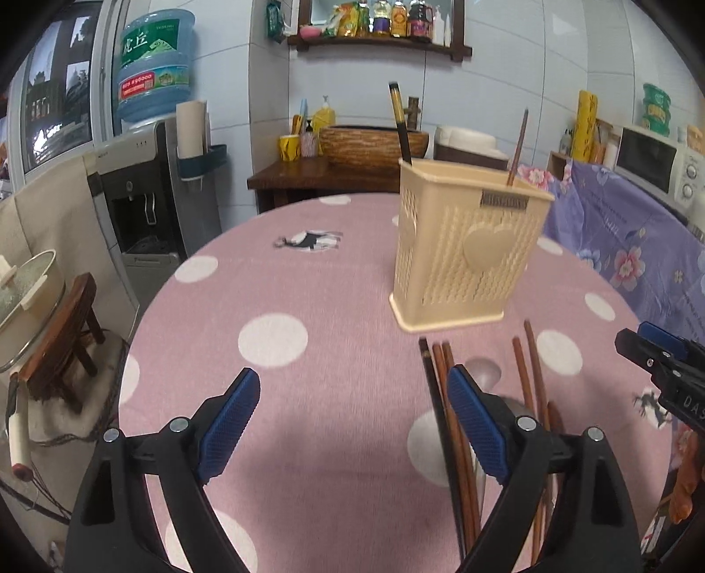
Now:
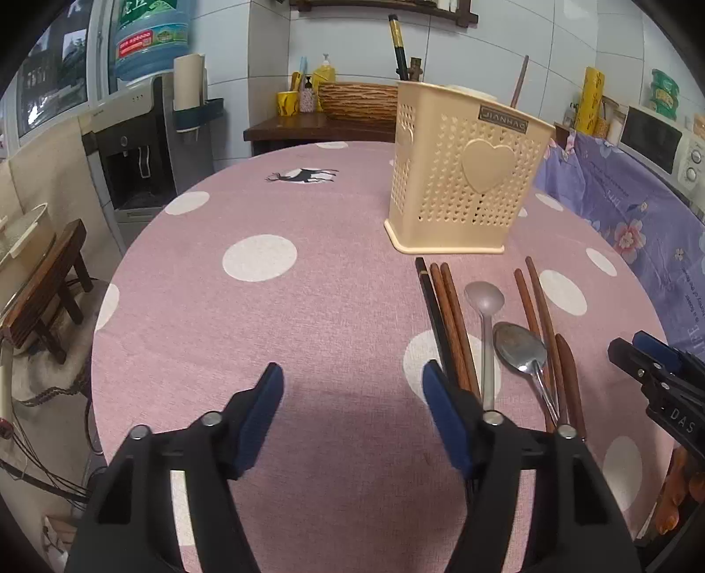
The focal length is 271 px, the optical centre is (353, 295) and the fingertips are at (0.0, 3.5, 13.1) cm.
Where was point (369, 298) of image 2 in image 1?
[377, 382]
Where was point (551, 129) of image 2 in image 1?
[550, 201]
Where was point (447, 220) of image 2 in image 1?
[449, 300]
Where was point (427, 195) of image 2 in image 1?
[429, 281]
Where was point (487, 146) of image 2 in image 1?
[488, 231]
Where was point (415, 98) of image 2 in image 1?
[418, 190]
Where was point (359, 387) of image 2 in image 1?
[369, 467]
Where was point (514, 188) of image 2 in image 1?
[513, 263]
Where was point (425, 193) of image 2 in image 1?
[428, 280]
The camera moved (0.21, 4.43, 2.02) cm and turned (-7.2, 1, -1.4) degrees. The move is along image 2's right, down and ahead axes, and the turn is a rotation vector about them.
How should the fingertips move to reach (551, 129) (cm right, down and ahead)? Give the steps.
Match in image 1: (550, 201)
Lens distortion: too large to triangulate
Depth ≈ 15.9 cm
Right of the camera ≈ 17.8 cm
Down from the camera ≈ -14.9 cm
From the fingertips = (right, down, depth) - fingertips = (17.8, -14.9, 15.9) - (0.0, 3.5, 13.1) = (17.8, -18.4, 2.8) cm
Would the fingertips close on that exact spot? no
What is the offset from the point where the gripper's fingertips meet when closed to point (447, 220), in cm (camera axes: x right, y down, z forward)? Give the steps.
Match in image 1: (449, 300)
Lens distortion: too large to triangulate
Depth ≈ 23.1 cm
Right of the camera ≈ 8.7 cm
Down from the camera ≈ -6.9 cm
From the fingertips = (right, down, depth) - fingertips = (8.7, -6.9, 23.1) - (0.0, 3.5, 13.1) = (8.7, -10.4, 10.0) cm
Would the fingertips close on that exact spot? no
